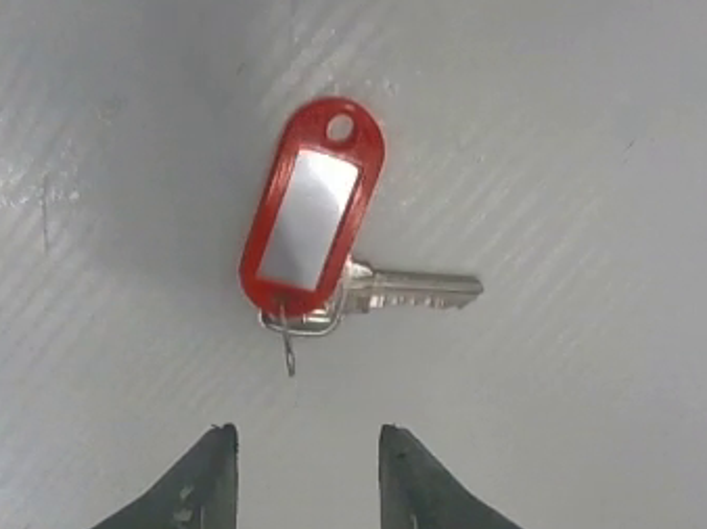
> distance from camera to the point at [53, 111]? Roughly is fine.
around 158 mm
> what is distance of the point at [90, 262] to the camera
Roughly is fine.
around 171 mm
> Range to the point at [113, 166]? Roughly is fine.
around 165 mm
> Distance of the point at [471, 67] from camera < 270 mm? Reply YES or NO.
YES
> How far into the scene is the point at [24, 371], counting from the camera? Roughly is fine.
around 177 mm
